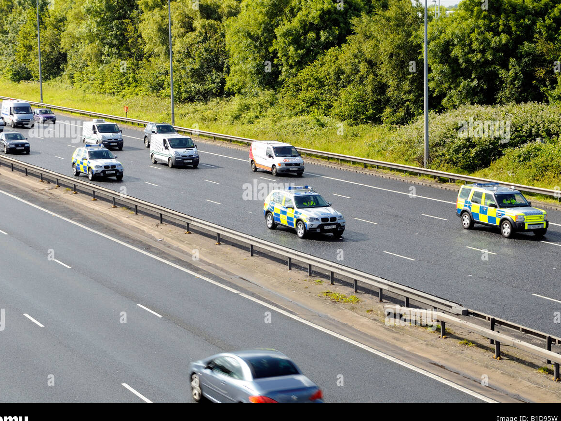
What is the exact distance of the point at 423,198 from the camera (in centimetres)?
3328

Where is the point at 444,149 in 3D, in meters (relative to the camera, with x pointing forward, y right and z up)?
(39.53, 9.07, 3.37)

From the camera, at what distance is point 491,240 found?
26113mm

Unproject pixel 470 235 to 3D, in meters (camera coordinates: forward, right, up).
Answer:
(27.00, 7.20, -0.93)

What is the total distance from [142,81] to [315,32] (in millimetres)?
24085

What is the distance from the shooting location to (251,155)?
132 feet

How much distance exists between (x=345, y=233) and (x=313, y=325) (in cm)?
929

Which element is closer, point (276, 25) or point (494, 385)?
point (494, 385)

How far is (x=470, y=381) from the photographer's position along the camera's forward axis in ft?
49.2

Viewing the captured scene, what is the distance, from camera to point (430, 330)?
58.7 ft

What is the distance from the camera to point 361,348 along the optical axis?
55.2 feet

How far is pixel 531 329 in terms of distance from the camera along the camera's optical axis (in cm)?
1707

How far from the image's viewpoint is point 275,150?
1530 inches

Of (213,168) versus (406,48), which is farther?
(406,48)

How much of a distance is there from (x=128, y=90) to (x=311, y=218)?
189ft

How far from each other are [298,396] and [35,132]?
153 ft

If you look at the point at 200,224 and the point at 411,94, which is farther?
the point at 411,94

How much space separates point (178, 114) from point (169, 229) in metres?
37.6

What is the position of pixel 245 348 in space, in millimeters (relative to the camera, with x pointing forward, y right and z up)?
(16499, -825, -3222)

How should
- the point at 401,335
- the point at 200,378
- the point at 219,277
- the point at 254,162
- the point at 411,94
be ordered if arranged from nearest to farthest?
the point at 200,378 → the point at 401,335 → the point at 219,277 → the point at 254,162 → the point at 411,94

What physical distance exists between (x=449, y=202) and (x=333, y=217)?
27.6ft

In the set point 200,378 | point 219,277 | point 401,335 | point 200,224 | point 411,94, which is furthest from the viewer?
point 411,94

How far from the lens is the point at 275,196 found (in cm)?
2799
